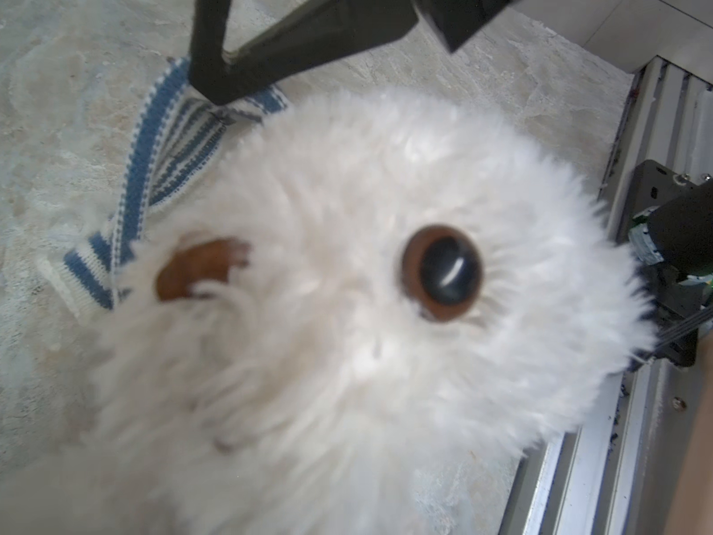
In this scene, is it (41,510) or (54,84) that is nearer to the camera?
(41,510)

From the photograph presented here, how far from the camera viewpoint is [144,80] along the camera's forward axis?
0.257 metres

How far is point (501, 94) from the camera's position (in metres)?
0.375

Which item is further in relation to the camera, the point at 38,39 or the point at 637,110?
the point at 637,110

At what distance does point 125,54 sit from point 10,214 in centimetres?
17.5

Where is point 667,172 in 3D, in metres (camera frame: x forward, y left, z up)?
(0.344, -0.297, 0.085)

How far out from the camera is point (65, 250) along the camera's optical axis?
183mm

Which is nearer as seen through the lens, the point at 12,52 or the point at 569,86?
the point at 12,52

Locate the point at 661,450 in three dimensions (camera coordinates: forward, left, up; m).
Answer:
(0.233, -0.209, -0.119)

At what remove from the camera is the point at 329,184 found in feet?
0.184

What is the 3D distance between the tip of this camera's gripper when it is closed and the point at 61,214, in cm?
24.3

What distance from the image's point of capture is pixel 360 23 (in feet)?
0.329

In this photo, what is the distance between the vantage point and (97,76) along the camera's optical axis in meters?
0.247

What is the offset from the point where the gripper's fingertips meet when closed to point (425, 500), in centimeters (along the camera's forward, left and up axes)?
(9.5, -5.6, -7.9)

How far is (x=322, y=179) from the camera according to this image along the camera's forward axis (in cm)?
5.7

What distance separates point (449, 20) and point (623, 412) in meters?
0.287

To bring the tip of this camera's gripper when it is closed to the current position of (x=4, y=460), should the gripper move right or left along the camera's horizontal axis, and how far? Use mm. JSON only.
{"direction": "left", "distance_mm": 179}

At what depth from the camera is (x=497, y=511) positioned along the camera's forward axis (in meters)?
0.196

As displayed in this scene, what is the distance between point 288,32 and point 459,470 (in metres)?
0.238

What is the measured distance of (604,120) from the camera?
0.402 m

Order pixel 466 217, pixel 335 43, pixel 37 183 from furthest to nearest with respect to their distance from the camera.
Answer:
pixel 37 183 → pixel 335 43 → pixel 466 217

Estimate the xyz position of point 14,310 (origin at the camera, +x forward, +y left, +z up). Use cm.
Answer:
(16.0, 21.9, -2.5)

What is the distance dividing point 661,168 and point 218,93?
0.417 m

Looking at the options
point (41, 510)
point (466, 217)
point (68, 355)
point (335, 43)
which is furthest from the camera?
point (68, 355)

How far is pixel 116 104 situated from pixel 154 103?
202mm

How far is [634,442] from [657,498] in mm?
31

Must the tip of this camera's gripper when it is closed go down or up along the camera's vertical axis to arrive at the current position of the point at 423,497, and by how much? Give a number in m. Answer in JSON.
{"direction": "down", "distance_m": 0.077}
